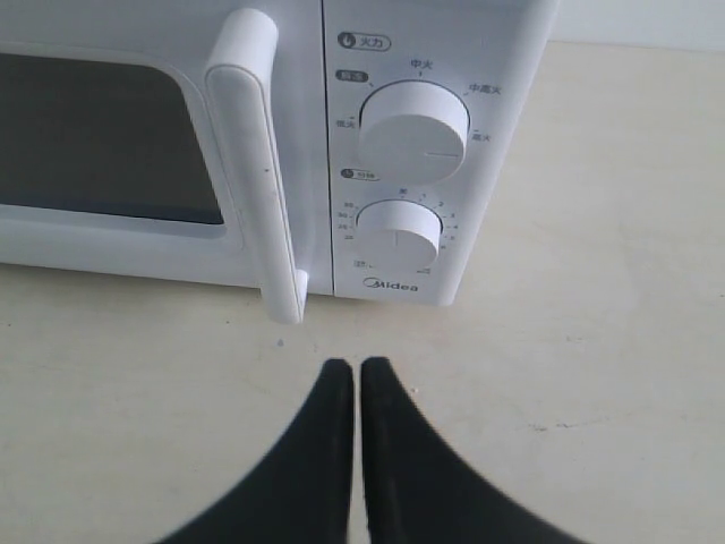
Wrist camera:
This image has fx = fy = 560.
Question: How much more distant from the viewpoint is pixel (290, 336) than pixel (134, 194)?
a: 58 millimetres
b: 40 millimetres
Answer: a

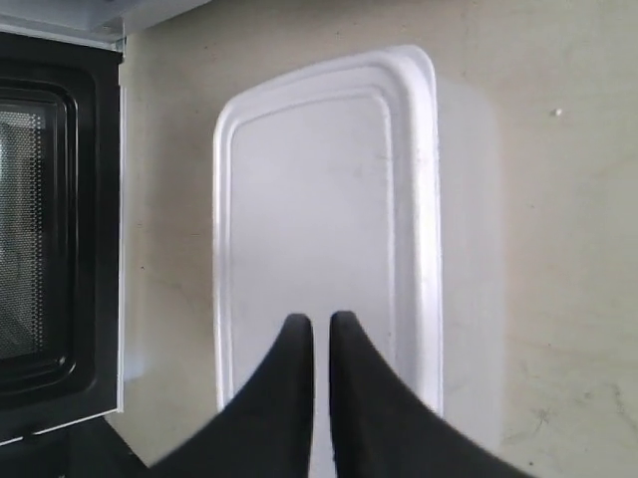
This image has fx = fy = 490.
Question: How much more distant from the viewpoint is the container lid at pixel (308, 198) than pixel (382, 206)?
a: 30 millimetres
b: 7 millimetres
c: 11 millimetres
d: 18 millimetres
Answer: a

